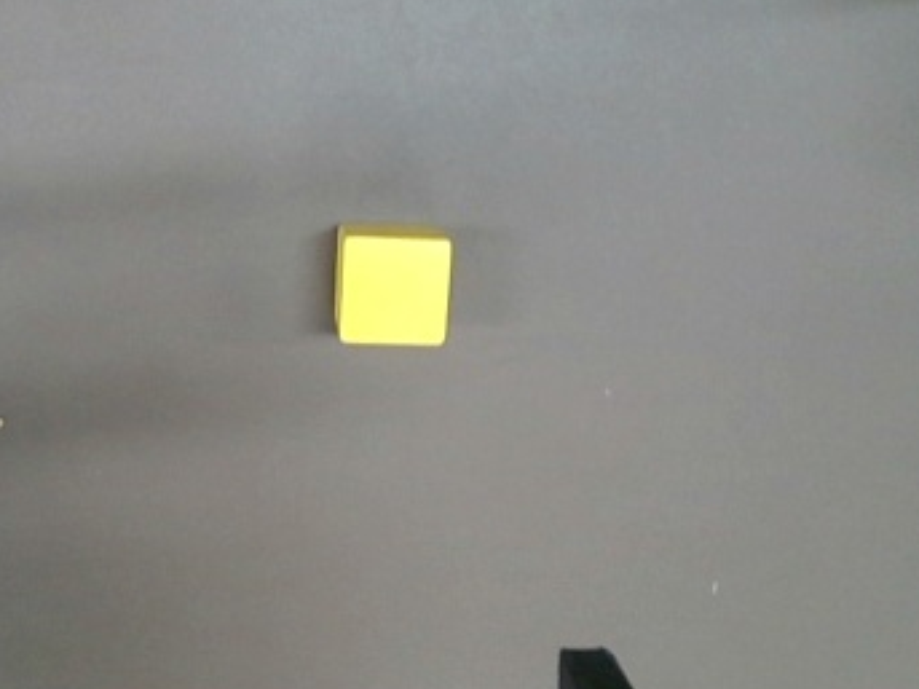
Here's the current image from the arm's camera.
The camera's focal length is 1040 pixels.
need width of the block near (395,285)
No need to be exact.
The physical width of the block near (395,285) comes out to 5 cm.

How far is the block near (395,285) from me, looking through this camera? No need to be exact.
Looking through the camera, the block near (395,285) is about 48 cm away.

